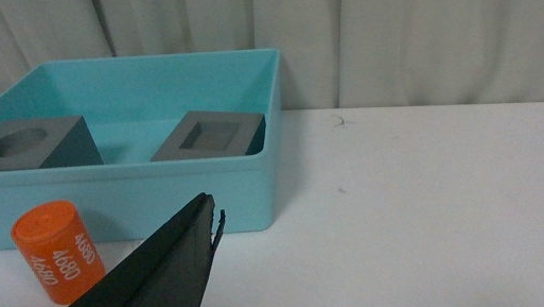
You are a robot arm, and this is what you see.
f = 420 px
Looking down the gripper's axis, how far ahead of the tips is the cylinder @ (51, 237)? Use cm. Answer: 15.5 centimetres
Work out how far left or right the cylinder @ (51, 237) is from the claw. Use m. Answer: left: 0.231 metres
